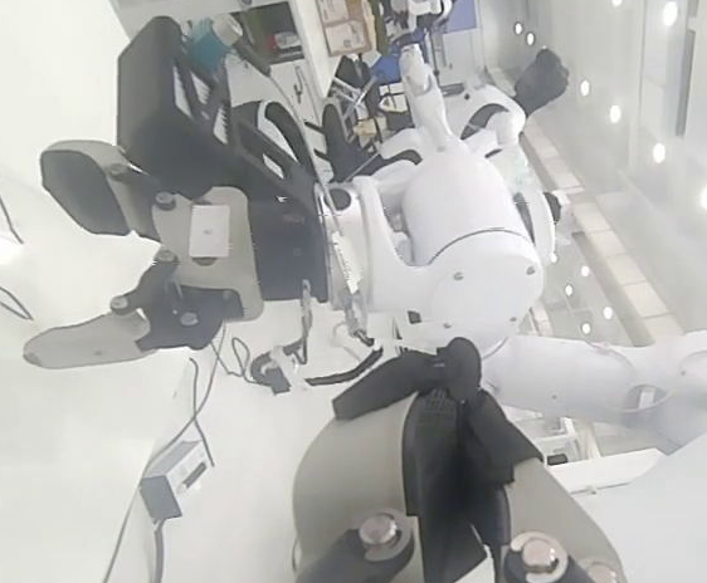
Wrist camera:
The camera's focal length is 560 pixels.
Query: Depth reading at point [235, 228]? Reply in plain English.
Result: The estimated depth of point [235, 228] from the camera is 0.346 meters.
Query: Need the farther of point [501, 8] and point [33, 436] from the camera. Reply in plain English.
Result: Between point [501, 8] and point [33, 436], the more distant from the lens is point [501, 8].
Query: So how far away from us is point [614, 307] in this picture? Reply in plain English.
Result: From the viewpoint of this photo, point [614, 307] is 4.894 meters away.
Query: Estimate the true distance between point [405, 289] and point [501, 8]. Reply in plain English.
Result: Going straight from point [405, 289] to point [501, 8] covers 6.878 meters.
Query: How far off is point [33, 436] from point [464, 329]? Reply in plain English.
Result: The segment joining point [464, 329] and point [33, 436] has a length of 0.297 meters.
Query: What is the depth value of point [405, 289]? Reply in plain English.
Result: The photo places point [405, 289] at a depth of 0.340 meters.
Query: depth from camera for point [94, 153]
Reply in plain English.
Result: The camera sees point [94, 153] at a depth of 0.373 meters.
